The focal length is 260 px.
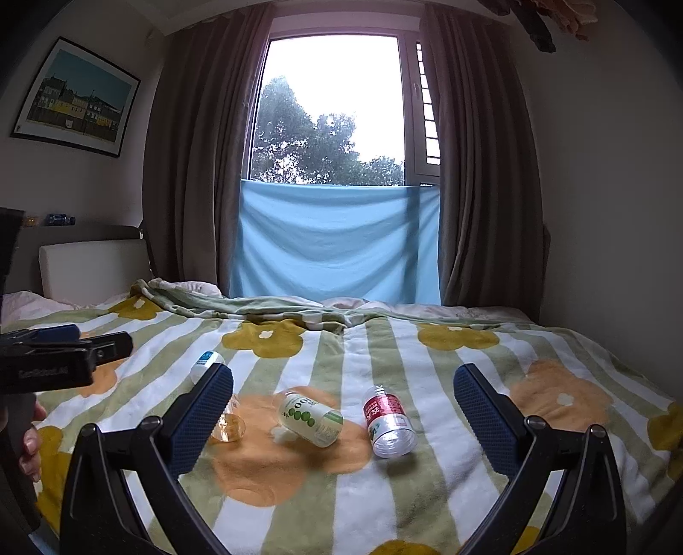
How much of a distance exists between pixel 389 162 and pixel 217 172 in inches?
34.67

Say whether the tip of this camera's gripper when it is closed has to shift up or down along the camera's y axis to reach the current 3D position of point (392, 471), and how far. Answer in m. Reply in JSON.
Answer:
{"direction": "down", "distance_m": 0.209}

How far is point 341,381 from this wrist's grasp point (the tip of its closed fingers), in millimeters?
442

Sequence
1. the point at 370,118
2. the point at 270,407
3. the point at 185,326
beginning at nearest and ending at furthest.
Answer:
the point at 270,407
the point at 185,326
the point at 370,118

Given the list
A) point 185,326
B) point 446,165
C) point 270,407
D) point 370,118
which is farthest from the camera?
point 370,118

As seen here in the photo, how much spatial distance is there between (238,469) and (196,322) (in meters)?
0.605

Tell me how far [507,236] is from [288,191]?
1131mm

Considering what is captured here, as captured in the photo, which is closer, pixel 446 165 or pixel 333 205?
pixel 446 165

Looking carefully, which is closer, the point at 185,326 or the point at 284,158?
the point at 185,326

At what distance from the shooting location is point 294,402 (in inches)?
14.70

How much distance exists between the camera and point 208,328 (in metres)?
0.744

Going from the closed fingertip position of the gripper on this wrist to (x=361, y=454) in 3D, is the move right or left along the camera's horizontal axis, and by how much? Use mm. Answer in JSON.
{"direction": "right", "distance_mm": 28}

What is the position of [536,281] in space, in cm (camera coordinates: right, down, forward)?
(99.4, -4.2, 106.6)

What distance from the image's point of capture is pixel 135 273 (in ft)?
3.194

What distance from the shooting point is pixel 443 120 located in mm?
1025

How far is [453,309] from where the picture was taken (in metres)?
1.054

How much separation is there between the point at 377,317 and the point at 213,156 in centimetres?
102.9

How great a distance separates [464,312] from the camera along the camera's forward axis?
102.2cm

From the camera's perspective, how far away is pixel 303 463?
0.307 meters

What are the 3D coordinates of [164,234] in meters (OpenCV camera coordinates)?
(-0.902, -0.284, 1.099)

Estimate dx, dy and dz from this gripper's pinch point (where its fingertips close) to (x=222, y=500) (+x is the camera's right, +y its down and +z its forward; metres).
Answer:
(-0.149, 0.225, 0.091)

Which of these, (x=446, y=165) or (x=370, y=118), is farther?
(x=370, y=118)

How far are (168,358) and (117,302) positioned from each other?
1.519 feet

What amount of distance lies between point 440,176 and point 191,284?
123.4 cm

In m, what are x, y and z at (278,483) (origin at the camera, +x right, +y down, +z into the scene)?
(-0.082, 0.252, 0.266)

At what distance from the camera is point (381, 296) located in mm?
1353

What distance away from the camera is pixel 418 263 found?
4.380 feet
